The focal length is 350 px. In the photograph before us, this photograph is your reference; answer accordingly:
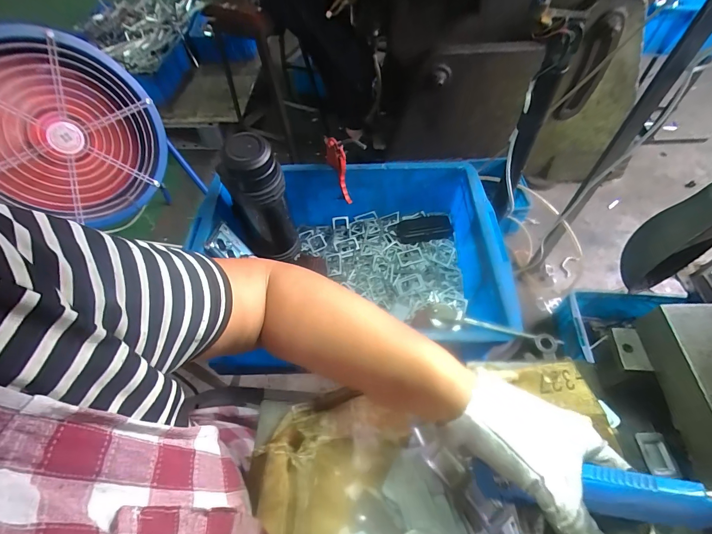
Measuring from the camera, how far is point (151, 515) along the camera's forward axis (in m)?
0.181

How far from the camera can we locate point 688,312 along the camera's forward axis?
0.971 feet

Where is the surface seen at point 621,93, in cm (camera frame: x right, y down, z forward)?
(102.6, -67.0, 133.8)

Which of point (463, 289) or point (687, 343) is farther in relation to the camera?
point (463, 289)

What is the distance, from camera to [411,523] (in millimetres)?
269

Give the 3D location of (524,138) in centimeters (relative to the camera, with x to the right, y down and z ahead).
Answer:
(31.8, -24.1, 65.3)

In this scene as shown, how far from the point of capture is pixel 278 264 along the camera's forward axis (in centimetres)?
33.7

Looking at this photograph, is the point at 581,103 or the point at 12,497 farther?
the point at 581,103

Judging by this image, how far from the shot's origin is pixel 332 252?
2.320 ft

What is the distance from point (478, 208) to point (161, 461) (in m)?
0.543

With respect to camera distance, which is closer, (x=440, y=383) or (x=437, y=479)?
(x=440, y=383)

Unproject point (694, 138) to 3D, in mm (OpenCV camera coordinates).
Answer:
(1654, -627, 1697)

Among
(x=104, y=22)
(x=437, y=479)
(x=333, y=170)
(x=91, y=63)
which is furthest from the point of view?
(x=104, y=22)

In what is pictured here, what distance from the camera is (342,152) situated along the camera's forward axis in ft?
1.937

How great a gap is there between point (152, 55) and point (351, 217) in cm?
132.8

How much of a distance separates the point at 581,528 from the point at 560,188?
1724mm

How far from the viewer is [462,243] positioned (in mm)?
676

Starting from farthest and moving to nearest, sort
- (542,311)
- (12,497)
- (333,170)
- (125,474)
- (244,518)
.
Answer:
(542,311) > (333,170) > (244,518) > (125,474) > (12,497)

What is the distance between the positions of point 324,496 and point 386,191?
0.532 metres

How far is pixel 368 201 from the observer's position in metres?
0.709

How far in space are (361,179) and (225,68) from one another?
1208 mm

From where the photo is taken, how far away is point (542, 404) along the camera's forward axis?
0.774ft

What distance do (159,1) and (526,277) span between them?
1796 mm
